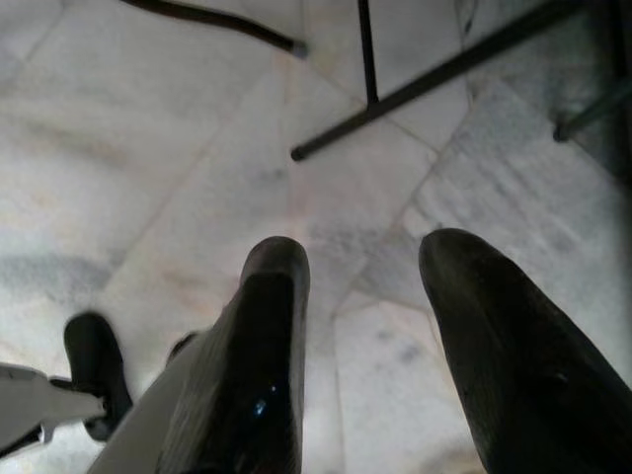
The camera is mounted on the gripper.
From the camera, how far is the spot at (322, 433)? No need to be exact. Write numbers in words. Sixty-three centimetres
From the camera, how far is the spot at (175, 92)? No need to be exact. Write numbers in words. Sixty-four centimetres
From the camera, how far is the spot at (30, 397)? No need to be exact. Write numbers in words. Forty-two centimetres
From the camera, how far is the spot at (525, 137)? No need to be exact. Write numbers in words. Sixty-six centimetres
From the camera, how far is the spot at (285, 38)? No need to be exact. Write numbers in words. Sixty-one centimetres
From the camera, how far is the spot at (342, 197)? No need to be exact. Write numbers in words. Sixty-four centimetres
